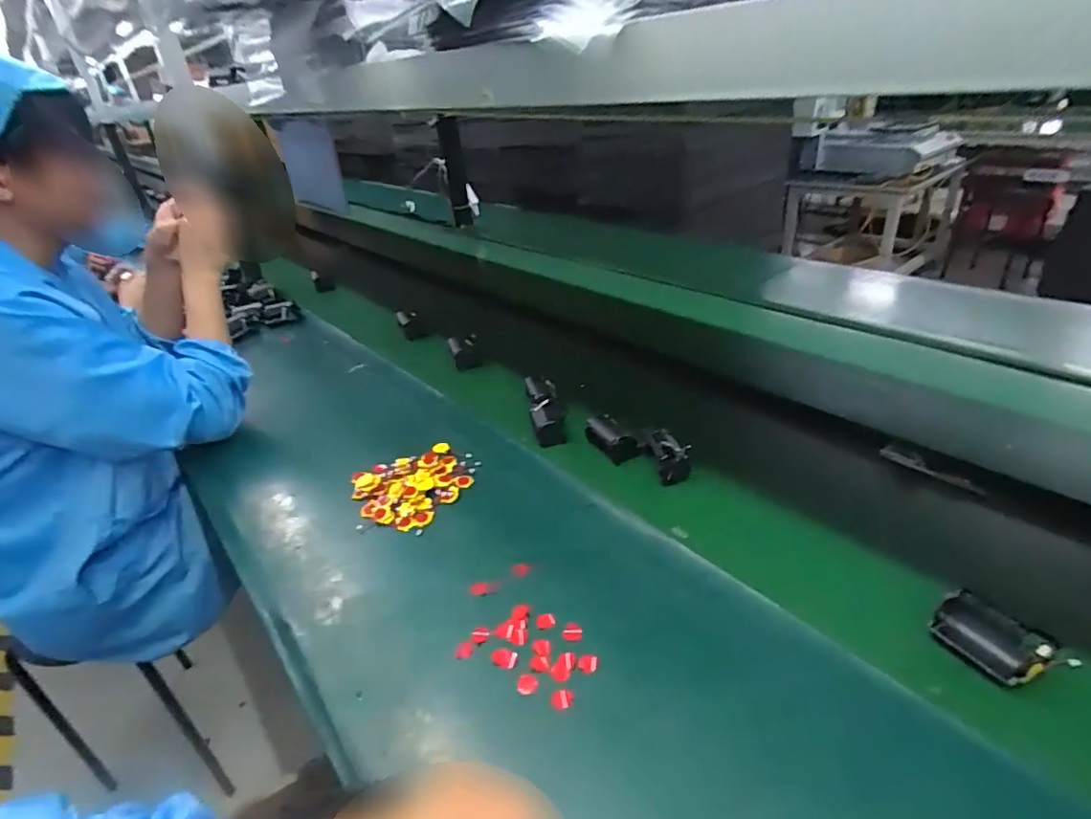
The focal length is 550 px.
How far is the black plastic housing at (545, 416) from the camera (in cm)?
80.6
